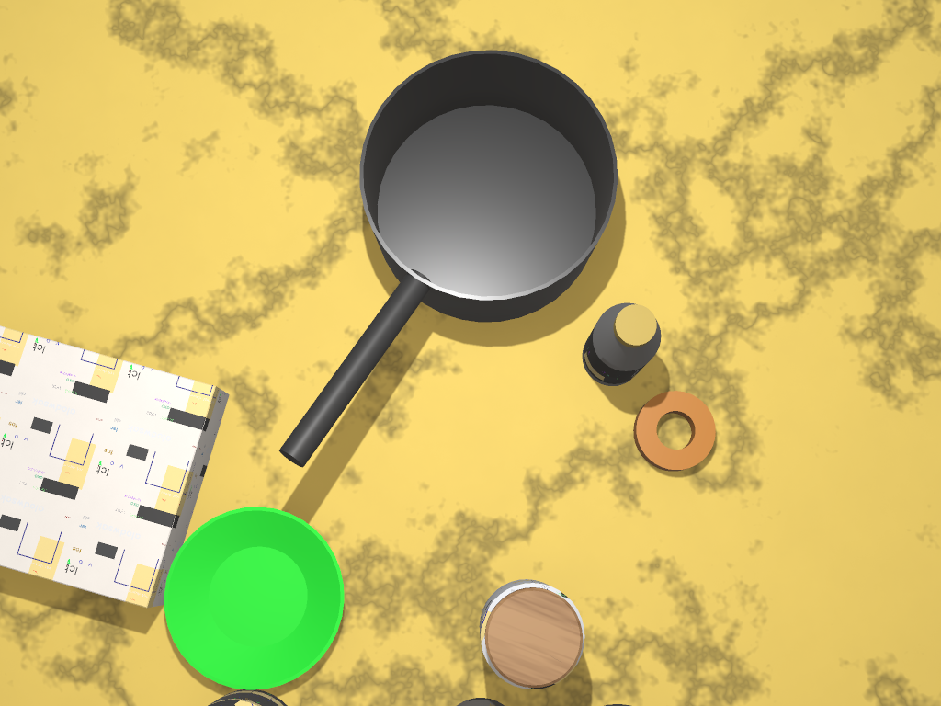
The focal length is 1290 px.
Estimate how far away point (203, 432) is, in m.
1.027
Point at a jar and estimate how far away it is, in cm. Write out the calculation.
Location: (531, 634)
Endpoints: (532, 580), (532, 688)
Size in the image = 688 - 580 = 108 px
True size ≈ 7.8 cm
Depth = focal length · true size / size in the image = 1290 · 7.8 / 108 = 93.2 cm
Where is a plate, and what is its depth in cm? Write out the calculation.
Location: (254, 597)
Endpoints: (189, 663), (318, 533)
Size in the image = √((318 - 189)² + (663 - 533)²) = 183 px
True size ≈ 14.5 cm
Depth = focal length · true size / size in the image = 1290 · 14.5 / 183 = 102.2 cm
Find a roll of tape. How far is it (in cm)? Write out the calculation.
Location: (696, 421)
Endpoints: (646, 459), (703, 402)
Size in the image = √((703 - 646)² + (459 - 402)²) = 81 px
True size ≈ 6.7 cm
Depth = focal length · true size / size in the image = 1290 · 6.7 / 81 = 106.7 cm
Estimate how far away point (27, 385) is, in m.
1.025
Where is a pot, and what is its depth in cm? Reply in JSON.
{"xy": [474, 202], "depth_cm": 110.5}
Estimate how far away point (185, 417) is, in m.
1.021
